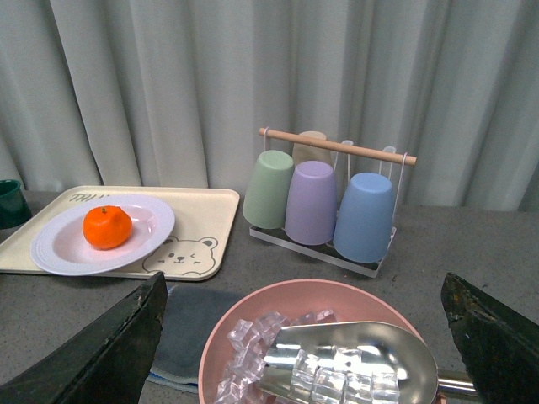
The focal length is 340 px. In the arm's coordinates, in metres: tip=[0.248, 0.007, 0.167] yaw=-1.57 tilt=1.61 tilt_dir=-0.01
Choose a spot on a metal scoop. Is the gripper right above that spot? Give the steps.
Metal scoop: at (354, 361)
Spot straight below the gripper: below the image
Gap right in the image ~ 0.062 m
Gap up in the image ~ 0.118 m
Image right, in the arm's axes = (cos(yaw), sin(yaw)) = (cos(-1.57), sin(-1.57)) = (0.001, -1.000)
Image up, in the arm's axes = (-sin(yaw), cos(yaw)) = (1.000, 0.001)
Move = gap right * image right + gap up * image up = 0.062 * (0.001, -1.000) + 0.118 * (1.000, 0.001) = (0.118, -0.062) m
Goal = tip + move = (0.248, 0.007) + (0.118, -0.062) = (0.366, -0.055) m
Length of the move = sqrt(0.118**2 + (-0.062)**2) = 0.133 m
Lined up (within 0.02 m)? 0.133 >= 0.02, so no
